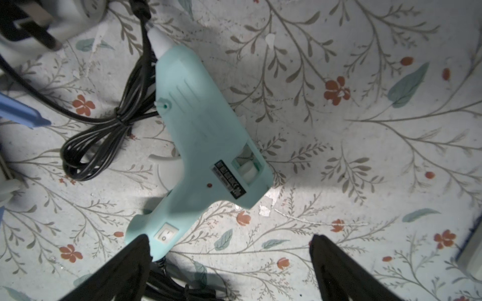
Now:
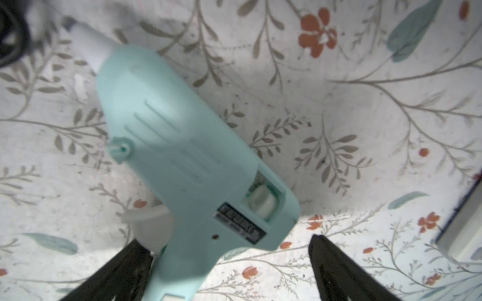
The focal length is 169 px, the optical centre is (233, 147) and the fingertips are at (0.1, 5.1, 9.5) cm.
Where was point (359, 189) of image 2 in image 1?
[374, 201]
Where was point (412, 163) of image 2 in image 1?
[420, 184]
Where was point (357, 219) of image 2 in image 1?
[375, 227]
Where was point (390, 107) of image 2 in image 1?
[395, 139]
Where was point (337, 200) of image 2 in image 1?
[355, 208]
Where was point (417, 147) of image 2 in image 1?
[423, 170]
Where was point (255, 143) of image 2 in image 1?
[292, 159]
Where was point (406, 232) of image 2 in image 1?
[423, 246]
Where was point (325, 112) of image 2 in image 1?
[343, 140]
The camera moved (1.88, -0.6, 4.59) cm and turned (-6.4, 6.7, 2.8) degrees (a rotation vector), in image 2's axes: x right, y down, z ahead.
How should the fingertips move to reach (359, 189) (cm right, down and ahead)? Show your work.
Same point in image 1: (374, 201)
Lens distortion: small
Corrected for the turn = (374, 201) rotated by (6.4, -6.7, -2.8) degrees = (342, 172)
Disparity in x = 342 - 359 = -17 px
Pixels from centre = 342 - 233 = 109 px
Depth = (focal length · move right - pixels from centre · move ahead) / disparity = (169 · 1.88 - 109 · 4.59) / (-17) = (317.72 - 500.31) / (-17) = -182.59 / (-17) = 10.7 cm
Right of the camera ≈ 8.0 cm
Down from the camera ≈ 2.5 cm
Offset = (right, down, depth) - fingertips = (8.0, 2.5, 10.7) - (0.1, 5.1, 9.5) = (7.9, -2.6, 1.2) cm
Between the fingers? no
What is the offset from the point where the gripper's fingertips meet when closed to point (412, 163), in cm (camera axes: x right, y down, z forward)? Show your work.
Same point in image 1: (420, 184)
Lens distortion: small
Corrected for the turn = (420, 184) rotated by (6.4, -6.7, -2.8) degrees = (380, 154)
Disparity in x = 380 - 412 = -32 px
Pixels from centre = 380 - 233 = 147 px
Depth = (focal length · move right - pixels from centre · move ahead) / disparity = (169 · 1.88 - 147 · 4.59) / (-32) = (317.72 - 674.73) / (-32) = -357.01 / (-32) = 11.2 cm
Right of the camera = (x - centre x) · depth / focal length = (412 - 233) · 11.2 / 169 = 11.9 cm
Down from the camera = (y - centre y) · depth / focal length = (163 - 147) · 11.2 / 169 = 1.1 cm
Offset = (right, down, depth) - fingertips = (11.9, 1.1, 11.2) - (0.1, 5.1, 9.5) = (11.8, -4.0, 1.7) cm
Between the fingers? no
